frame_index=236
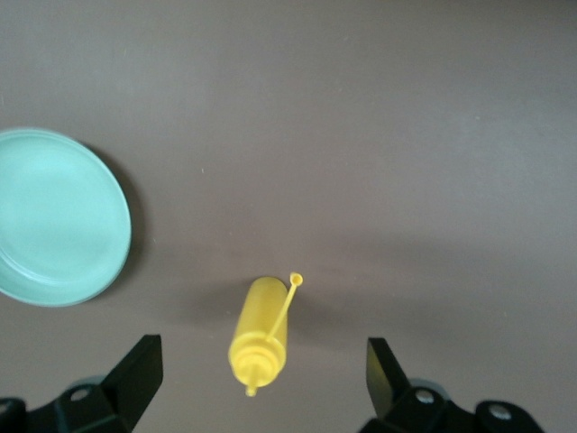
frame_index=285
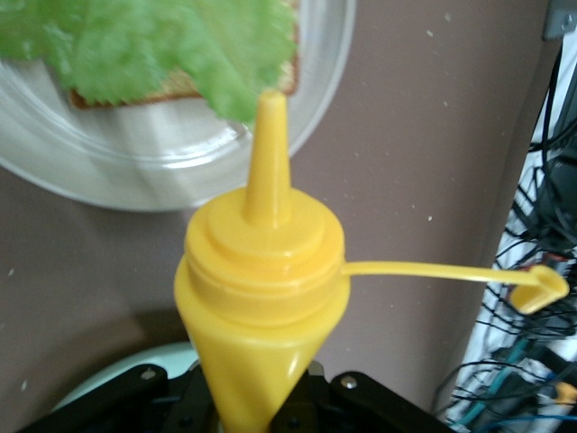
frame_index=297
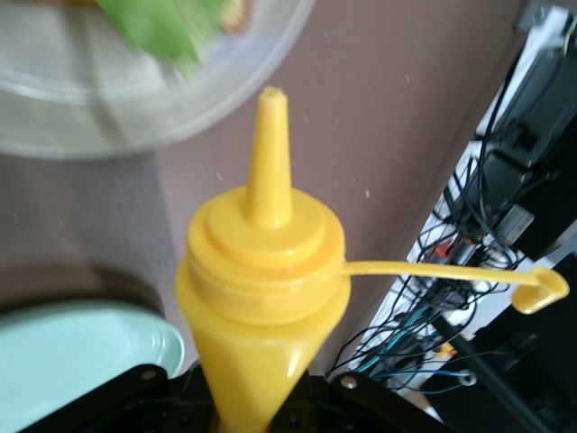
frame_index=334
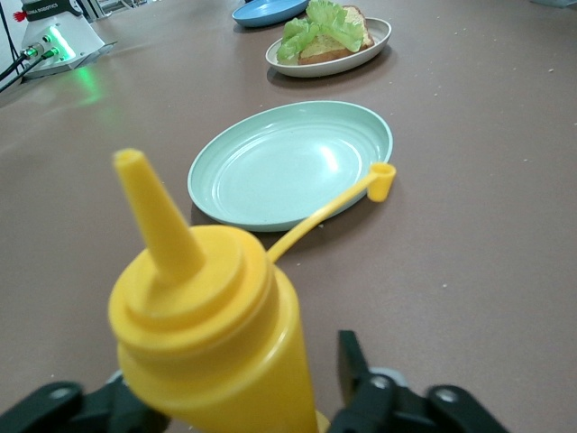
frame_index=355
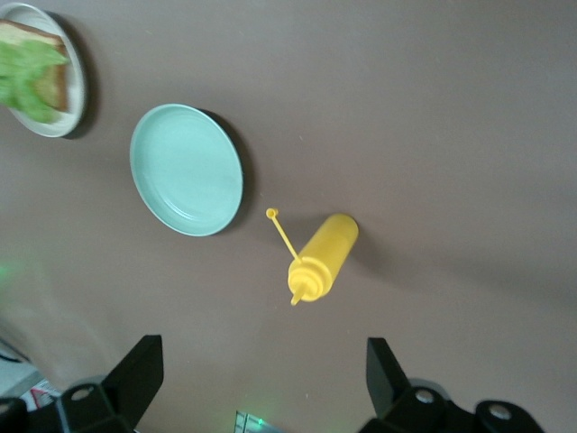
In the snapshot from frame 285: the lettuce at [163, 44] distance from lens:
15.5 cm
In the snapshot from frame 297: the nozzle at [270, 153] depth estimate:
8.2 cm
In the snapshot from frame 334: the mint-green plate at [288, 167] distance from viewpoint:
35.2 cm
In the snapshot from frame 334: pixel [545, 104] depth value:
34.1 cm
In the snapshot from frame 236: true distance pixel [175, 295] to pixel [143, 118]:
21.1 cm
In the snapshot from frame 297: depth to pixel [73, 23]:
14.4 cm
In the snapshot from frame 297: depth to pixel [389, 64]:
26.3 cm
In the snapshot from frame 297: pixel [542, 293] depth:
13.7 cm
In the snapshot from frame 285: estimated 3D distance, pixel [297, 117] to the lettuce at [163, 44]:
8.8 cm
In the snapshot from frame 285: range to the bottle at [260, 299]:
8.4 cm
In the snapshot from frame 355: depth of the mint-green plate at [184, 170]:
53.5 cm
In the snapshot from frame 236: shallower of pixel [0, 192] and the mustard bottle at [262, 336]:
the mustard bottle at [262, 336]
